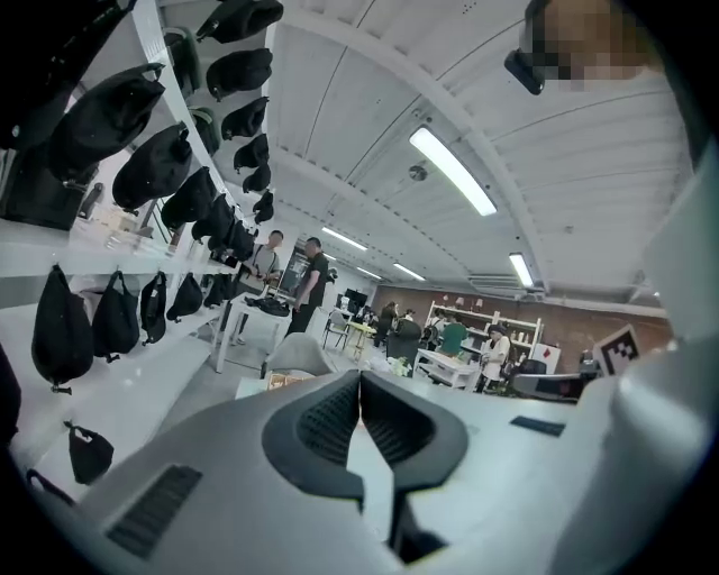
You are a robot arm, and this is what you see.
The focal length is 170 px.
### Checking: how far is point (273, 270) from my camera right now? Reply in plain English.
That's 2.37 metres.

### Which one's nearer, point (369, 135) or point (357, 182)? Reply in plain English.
Point (369, 135), it seems.

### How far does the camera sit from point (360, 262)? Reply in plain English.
5.31 metres from the camera.

